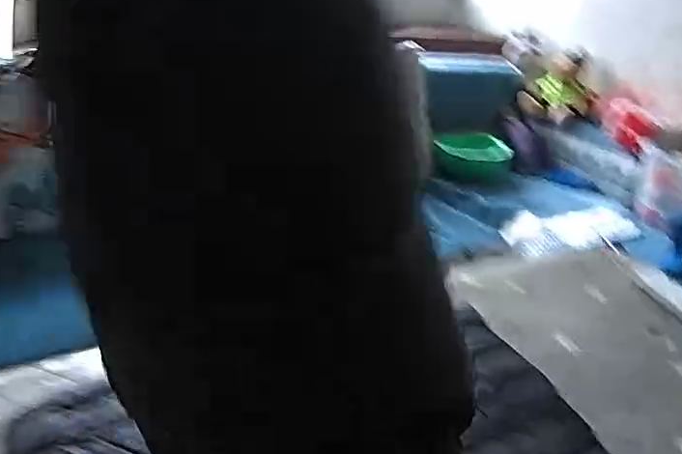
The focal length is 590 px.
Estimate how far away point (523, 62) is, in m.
2.909
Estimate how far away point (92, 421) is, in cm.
45.3
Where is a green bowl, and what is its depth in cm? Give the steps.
Location: (467, 158)
Edges: (435, 157), (512, 157)
Apparent size = 512 − 435 = 77 px
True size ≈ 32.2 cm
Depth = focal length × true size ÷ apparent size = 590 × 32.2 ÷ 77 = 246.7 cm
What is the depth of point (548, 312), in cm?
55.5
